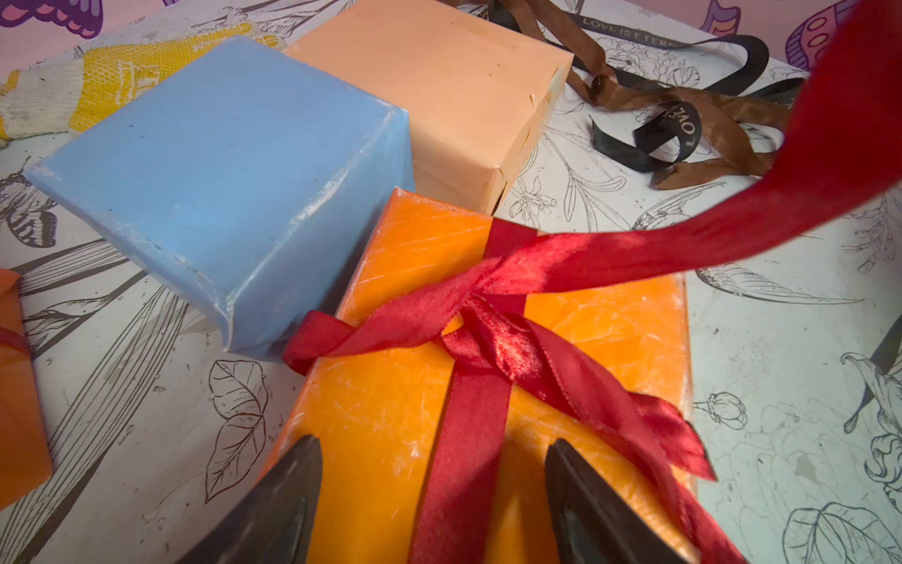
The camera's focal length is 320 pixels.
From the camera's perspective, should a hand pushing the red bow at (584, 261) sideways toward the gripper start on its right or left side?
right
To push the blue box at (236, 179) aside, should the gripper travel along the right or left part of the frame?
left
